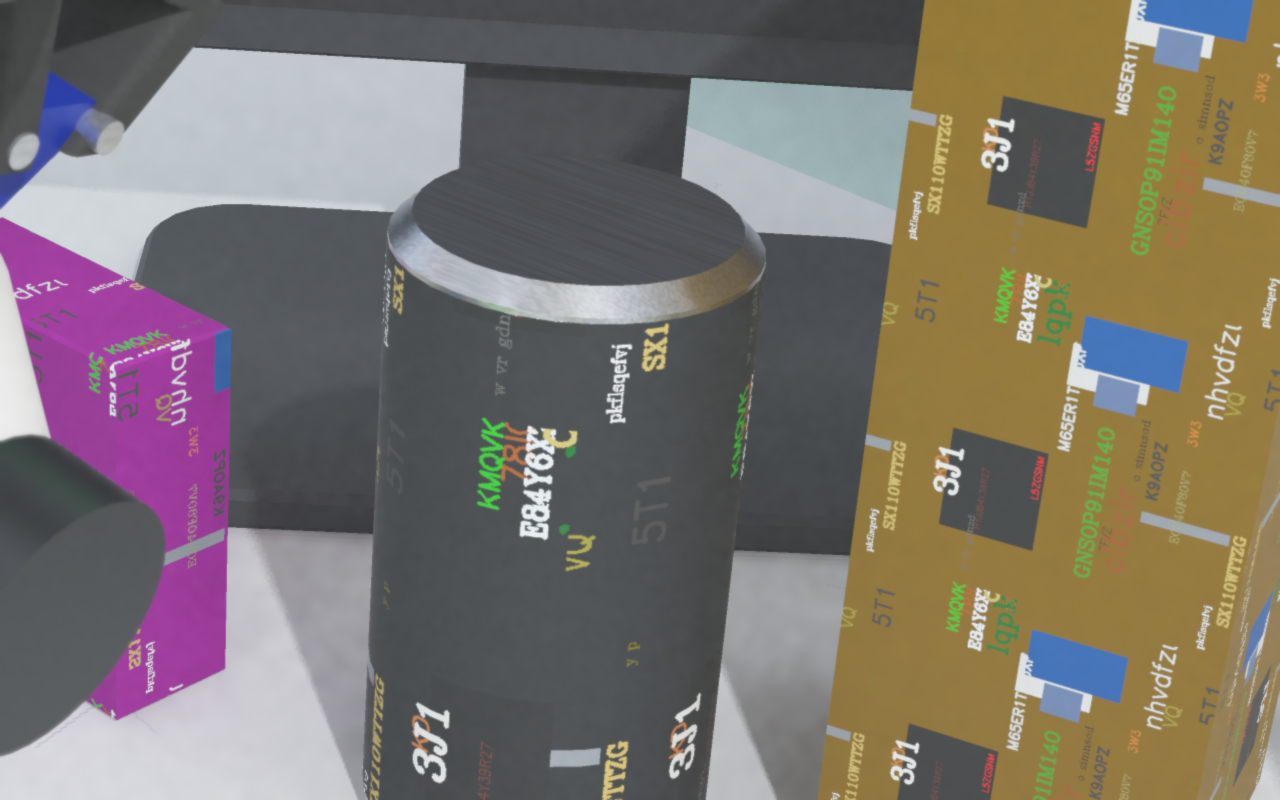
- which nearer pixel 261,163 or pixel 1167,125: Pixel 1167,125.
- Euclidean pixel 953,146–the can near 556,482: 8.6 cm.
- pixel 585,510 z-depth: 45.6 cm.
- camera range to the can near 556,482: 45.3 cm.
